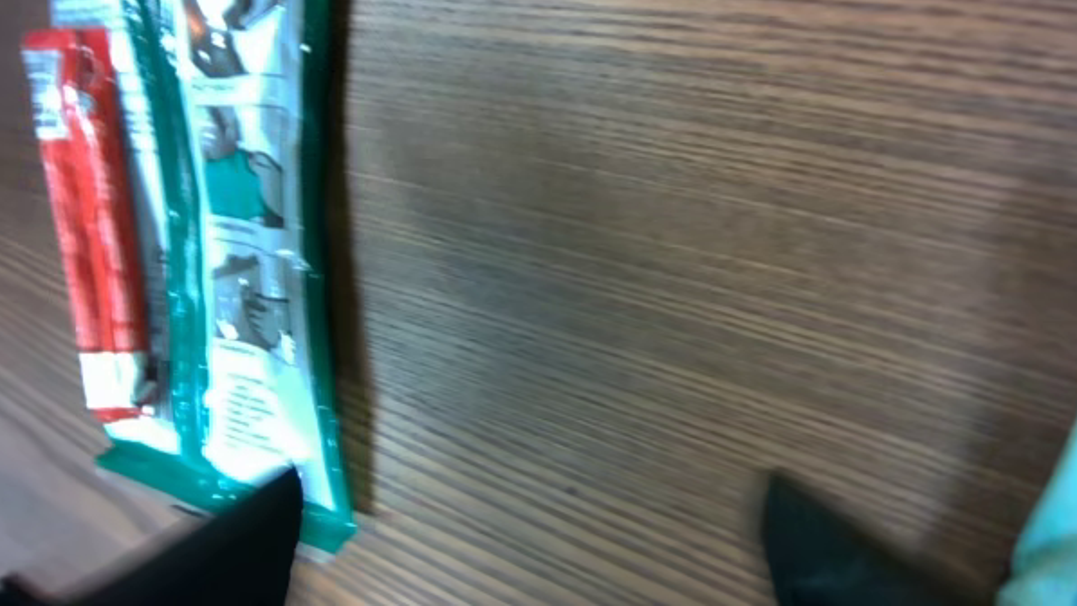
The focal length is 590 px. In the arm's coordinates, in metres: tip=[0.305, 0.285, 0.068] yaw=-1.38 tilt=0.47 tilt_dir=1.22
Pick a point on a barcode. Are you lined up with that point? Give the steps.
Barcode: pixel (42, 62)
Going straight down, the gripper lands at: (642, 355)
Gap right in the image ≈ -0.220 m
Gap up in the image ≈ 0.089 m
Image right, in the arm's axes = (cos(yaw), sin(yaw)) = (cos(-1.38), sin(-1.38)) = (0.190, -0.982)
Image up, in the arm's axes = (-sin(yaw), cos(yaw)) = (0.982, 0.190)
Move = gap right × image right + gap up × image up = -0.220 × (0.190, -0.982) + 0.089 × (0.982, 0.190) = (0.046, 0.233) m
Target = tip + move = (0.305, 0.285) + (0.046, 0.233) = (0.351, 0.518) m
Distance to move = √(0.046² + 0.233²) = 0.237 m
Lined up (within 0.02 m)? 0.237 ≥ 0.02, so no
